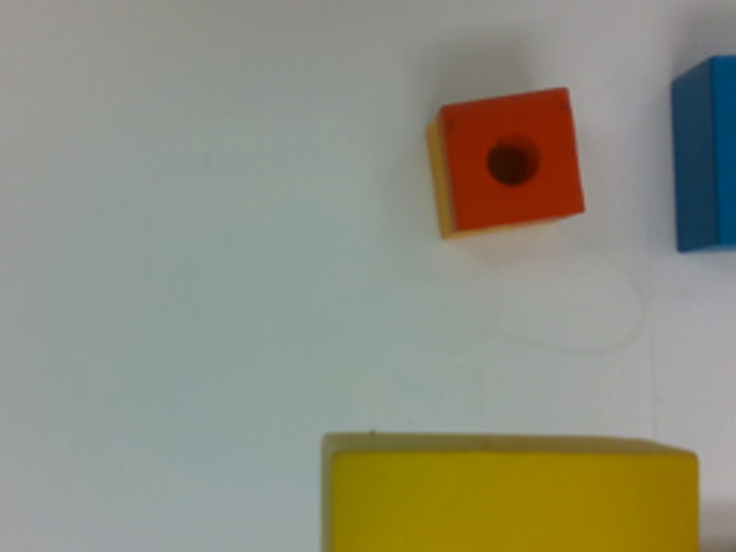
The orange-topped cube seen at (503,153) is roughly 44 mm across.
